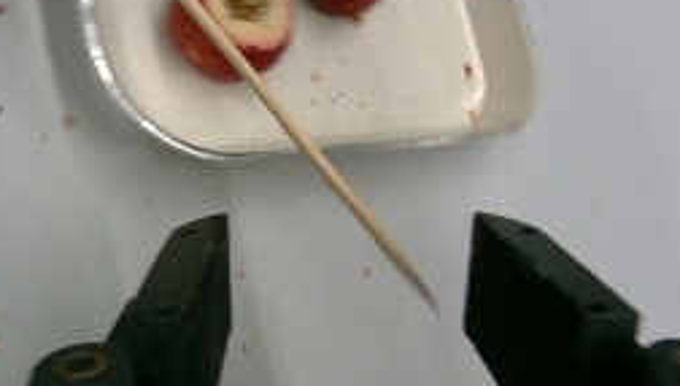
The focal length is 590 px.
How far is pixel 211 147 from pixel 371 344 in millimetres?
71

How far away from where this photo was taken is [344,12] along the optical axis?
0.576ft

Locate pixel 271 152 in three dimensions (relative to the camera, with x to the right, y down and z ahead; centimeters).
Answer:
(-1.7, -1.0, 14.0)

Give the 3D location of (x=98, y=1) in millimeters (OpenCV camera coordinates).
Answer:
(-60, -47, 142)

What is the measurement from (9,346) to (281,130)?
0.086 m

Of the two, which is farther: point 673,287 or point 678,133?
point 678,133

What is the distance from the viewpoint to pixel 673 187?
0.282 meters

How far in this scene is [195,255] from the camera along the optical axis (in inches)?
3.42

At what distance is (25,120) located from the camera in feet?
0.422

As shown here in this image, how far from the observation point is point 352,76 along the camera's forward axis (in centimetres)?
18.3

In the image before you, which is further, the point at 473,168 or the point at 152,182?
the point at 473,168

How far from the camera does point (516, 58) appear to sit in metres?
0.212

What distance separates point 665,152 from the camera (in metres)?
0.285

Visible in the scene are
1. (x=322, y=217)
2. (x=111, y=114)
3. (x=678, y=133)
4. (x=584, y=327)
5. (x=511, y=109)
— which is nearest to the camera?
(x=584, y=327)

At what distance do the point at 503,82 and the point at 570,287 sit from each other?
0.149m

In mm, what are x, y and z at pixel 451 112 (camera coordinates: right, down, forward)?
(38, -27, 204)

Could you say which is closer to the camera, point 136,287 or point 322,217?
point 136,287

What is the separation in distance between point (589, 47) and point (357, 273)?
0.168 metres

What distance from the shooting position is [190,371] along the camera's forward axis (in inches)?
2.83

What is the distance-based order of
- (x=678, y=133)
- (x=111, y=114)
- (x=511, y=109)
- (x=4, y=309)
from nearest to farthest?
(x=4, y=309), (x=111, y=114), (x=511, y=109), (x=678, y=133)

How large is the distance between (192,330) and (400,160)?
126 mm

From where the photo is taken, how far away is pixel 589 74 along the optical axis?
0.866 ft

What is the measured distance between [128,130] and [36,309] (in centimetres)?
4.7
